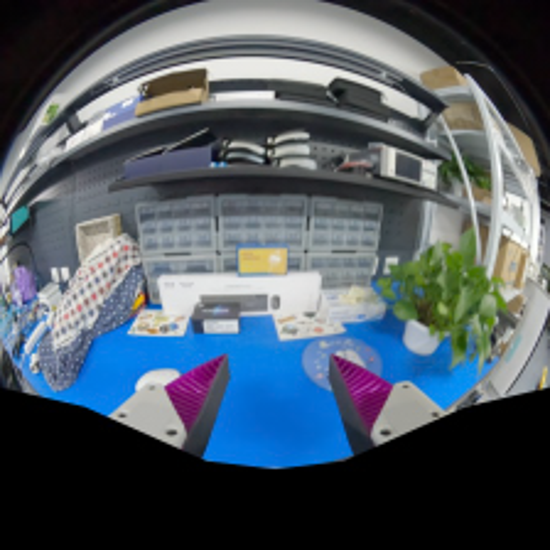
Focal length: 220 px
depth from camera for the spot at pixel <347, 313>
Tell me briefly. The spot at pixel <347, 313> sits about 25.5 in away.
Estimate how far from the lens the spot at pixel <384, 259> is. Tell me briefly. Its depth is about 36.9 in.
Say the depth of the spot at pixel <239, 151>. Tell me briefly. Depth: 21.0 in.
The spot at pixel <332, 185> vs the spot at pixel <357, 121>, which is nearer the lens? Tell me briefly. I'd say the spot at pixel <357, 121>.
How much distance lies between the spot at pixel <384, 259> and the spot at pixel <332, 185>, point to point? Tell me briefly. That's roughly 17.1 in.
Work out which of the spot at pixel <290, 354> and the spot at pixel <374, 293> is closer to the camera. Tell me briefly. It looks like the spot at pixel <290, 354> is nearer.
